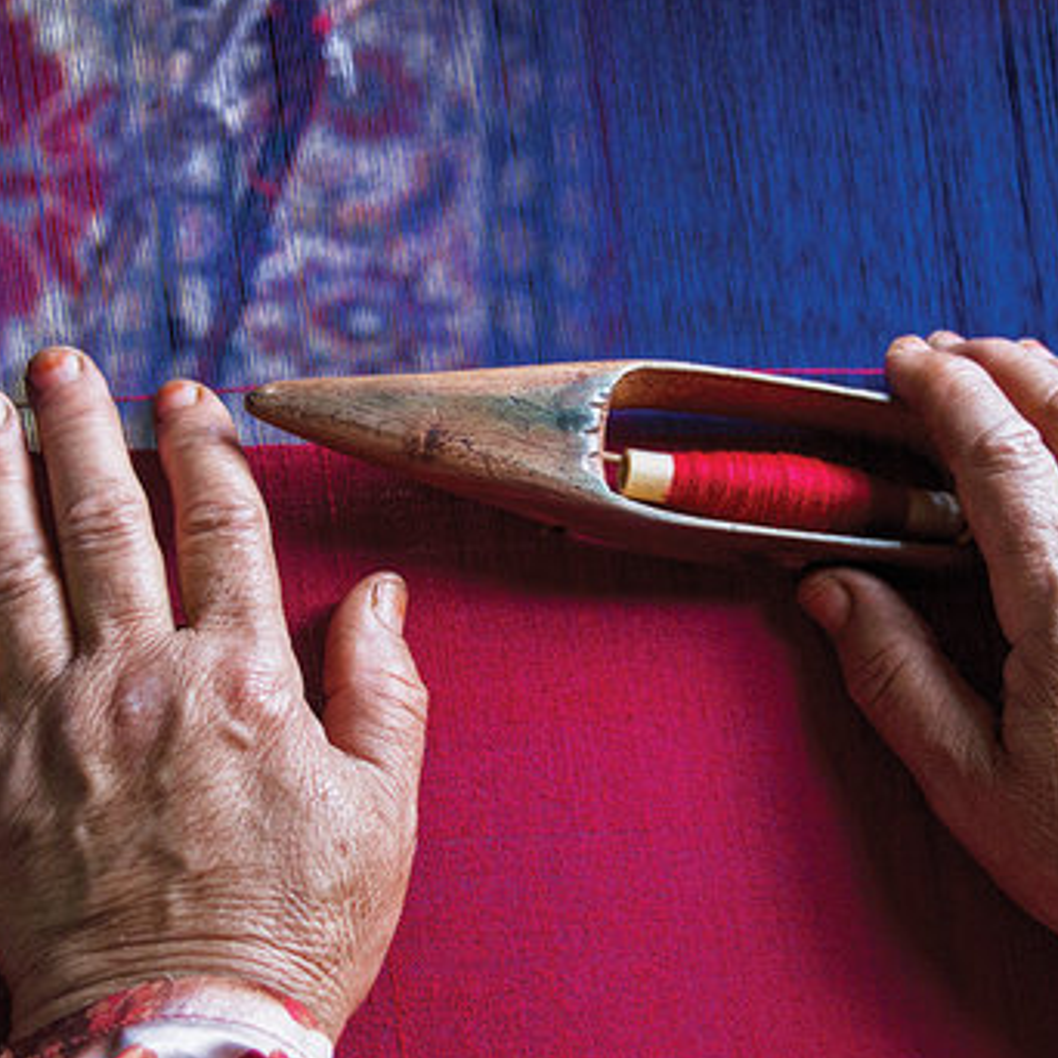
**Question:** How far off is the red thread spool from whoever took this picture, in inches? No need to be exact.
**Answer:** 18

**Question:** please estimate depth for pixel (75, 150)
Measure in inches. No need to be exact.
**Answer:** 18

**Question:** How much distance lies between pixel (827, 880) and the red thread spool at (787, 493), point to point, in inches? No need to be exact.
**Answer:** 4

